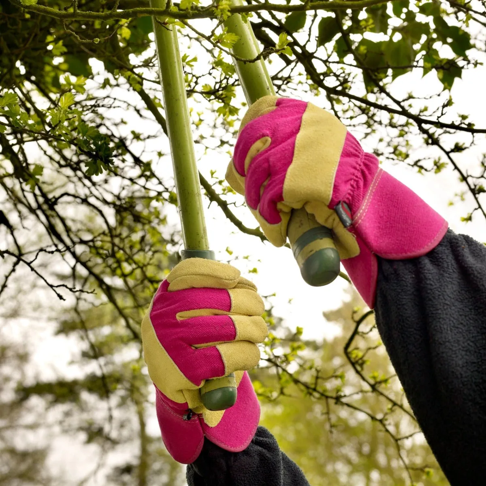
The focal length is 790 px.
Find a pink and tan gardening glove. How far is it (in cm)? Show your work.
Location: (327, 187)
Edges: (241, 123), (420, 255)
Span in the image = √((420 − 241)² + (255 − 123)²) = 222 px
Physical span ≈ 18.8 cm
Distance = focal length × physical span / span in the image = 790 × 18.8 / 222 = 66.9 cm
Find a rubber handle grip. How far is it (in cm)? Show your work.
Location: (224, 384)
Edges: (197, 250), (221, 408)
Span in the image = √((221 − 197)² + (408 − 250)²) = 160 px
Physical span ≈ 13.9 cm
Distance = focal length × physical span / span in the image = 790 × 13.9 / 160 = 68.6 cm
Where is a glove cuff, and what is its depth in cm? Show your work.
Location: (390, 231)
Edges: (356, 287), (412, 191)
Span in the image = √((412 − 356)² + (287 − 191)²) = 111 px
Physical span ≈ 9.4 cm
Distance = focal length × physical span / span in the image = 790 × 9.4 / 111 = 66.9 cm
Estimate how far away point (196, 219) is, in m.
0.762
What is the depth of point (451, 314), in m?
0.634
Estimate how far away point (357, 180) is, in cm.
67.5
